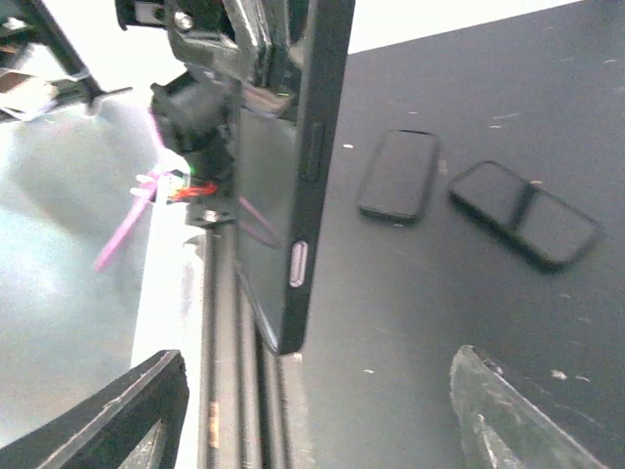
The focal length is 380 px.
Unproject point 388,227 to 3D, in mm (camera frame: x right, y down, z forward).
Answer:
(93, -10, 450)

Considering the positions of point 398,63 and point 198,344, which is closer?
point 198,344

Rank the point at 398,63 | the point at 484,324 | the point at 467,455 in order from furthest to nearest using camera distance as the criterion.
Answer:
the point at 398,63
the point at 484,324
the point at 467,455

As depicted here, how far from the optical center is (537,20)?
662mm

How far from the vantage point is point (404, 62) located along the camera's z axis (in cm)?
65.0

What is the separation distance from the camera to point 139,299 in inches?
17.56

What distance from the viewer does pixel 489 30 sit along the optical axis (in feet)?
2.184

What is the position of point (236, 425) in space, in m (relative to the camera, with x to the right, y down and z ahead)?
(-0.065, 0.172, 0.345)

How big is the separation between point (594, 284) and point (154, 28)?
424 millimetres

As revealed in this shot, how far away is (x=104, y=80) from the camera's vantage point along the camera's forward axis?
0.776m

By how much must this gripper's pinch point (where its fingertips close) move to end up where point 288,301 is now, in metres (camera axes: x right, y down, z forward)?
(-0.010, -0.009, 0.047)

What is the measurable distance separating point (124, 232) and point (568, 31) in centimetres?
76.4

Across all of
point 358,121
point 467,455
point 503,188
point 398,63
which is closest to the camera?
point 467,455

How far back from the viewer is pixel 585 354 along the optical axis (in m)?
0.333

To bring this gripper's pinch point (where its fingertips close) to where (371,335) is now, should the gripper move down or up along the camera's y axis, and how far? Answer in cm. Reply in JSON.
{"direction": "down", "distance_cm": 6.5}

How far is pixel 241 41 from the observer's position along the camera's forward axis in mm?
125

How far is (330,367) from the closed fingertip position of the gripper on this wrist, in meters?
0.284

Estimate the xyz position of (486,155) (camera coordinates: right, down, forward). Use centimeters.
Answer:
(23.0, -10.3, 49.1)

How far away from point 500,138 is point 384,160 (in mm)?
159

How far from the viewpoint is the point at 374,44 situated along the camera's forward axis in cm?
70.2

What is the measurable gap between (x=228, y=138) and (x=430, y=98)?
1.029 ft

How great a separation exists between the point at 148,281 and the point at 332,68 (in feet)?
1.384

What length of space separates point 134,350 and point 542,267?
17.17 inches

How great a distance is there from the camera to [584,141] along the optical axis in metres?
0.478

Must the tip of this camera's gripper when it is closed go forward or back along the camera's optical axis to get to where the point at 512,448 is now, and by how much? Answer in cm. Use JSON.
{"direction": "back", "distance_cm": 4.0}

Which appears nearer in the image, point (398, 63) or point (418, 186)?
point (418, 186)

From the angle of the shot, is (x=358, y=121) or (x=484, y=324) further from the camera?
(x=358, y=121)
